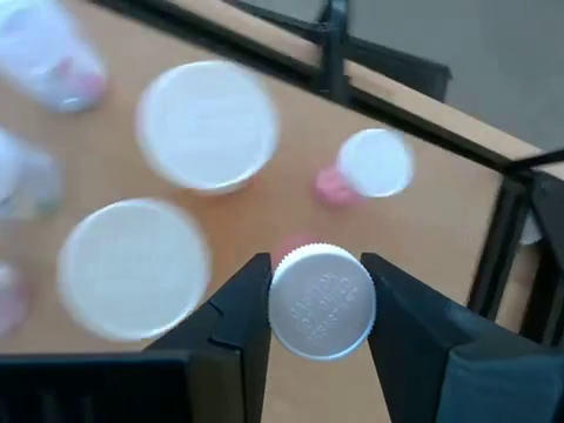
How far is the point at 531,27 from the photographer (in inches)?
47.63

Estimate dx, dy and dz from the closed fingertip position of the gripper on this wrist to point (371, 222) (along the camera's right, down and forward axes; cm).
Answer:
(3.5, -1.3, 9.5)

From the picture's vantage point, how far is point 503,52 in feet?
3.91

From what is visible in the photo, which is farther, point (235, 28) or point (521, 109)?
point (521, 109)

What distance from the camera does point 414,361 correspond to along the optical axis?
0.07m

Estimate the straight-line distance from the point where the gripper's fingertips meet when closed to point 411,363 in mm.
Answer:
39

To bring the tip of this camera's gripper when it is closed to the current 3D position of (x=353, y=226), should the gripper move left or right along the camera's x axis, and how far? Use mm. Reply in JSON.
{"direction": "right", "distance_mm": 25}

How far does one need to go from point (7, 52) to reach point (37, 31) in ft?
0.04

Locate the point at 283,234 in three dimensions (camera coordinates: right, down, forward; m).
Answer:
(0.001, 0.012, 0.198)

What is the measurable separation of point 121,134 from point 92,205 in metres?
0.04

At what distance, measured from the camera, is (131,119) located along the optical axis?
19.2 cm

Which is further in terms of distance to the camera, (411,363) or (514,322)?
(514,322)

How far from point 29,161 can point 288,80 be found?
0.14 metres

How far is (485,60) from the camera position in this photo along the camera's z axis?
3.870ft

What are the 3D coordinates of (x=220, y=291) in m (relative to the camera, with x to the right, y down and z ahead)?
(-0.013, 0.017, 0.080)

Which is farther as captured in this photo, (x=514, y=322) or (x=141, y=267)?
(x=514, y=322)

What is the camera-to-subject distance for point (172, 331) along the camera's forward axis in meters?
0.07

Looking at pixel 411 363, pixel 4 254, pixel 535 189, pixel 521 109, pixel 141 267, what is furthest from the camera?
pixel 521 109

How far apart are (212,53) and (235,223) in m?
0.09

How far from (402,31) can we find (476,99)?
309 millimetres

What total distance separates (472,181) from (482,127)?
65mm

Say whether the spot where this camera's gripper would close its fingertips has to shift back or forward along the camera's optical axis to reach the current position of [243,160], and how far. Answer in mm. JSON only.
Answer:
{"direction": "forward", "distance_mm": 22}

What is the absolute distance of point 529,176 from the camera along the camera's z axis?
24.5cm

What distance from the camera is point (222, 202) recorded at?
0.20 meters

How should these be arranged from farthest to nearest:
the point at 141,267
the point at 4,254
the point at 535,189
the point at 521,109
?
the point at 521,109 > the point at 535,189 > the point at 4,254 > the point at 141,267

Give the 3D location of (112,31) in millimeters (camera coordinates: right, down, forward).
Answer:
(-85, -91, 194)

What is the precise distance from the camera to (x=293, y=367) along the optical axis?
0.19 metres
